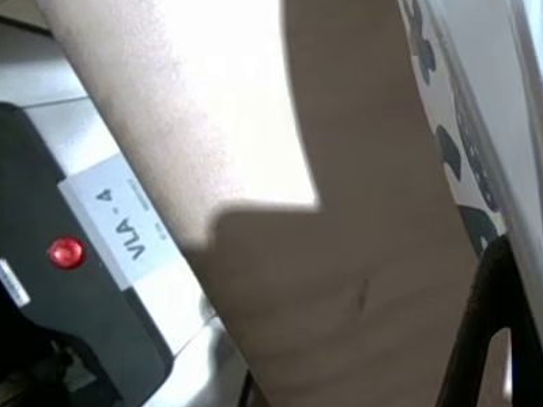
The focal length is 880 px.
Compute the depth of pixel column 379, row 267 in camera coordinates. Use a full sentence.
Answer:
The z-distance from the camera to pixel column 379, row 267 is 0.266 metres.
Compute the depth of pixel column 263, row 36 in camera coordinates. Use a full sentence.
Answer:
The z-distance from the camera to pixel column 263, row 36 is 0.269 metres.
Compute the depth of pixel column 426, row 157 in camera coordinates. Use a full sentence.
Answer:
The z-distance from the camera to pixel column 426, row 157 is 0.266 metres.
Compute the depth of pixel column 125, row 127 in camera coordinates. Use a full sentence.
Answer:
The z-distance from the camera to pixel column 125, row 127 is 0.281 metres.
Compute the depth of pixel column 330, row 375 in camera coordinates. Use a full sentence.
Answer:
The z-distance from the camera to pixel column 330, row 375 is 0.269 metres.
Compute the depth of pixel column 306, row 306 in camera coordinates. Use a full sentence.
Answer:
The z-distance from the camera to pixel column 306, row 306 is 0.268 metres.
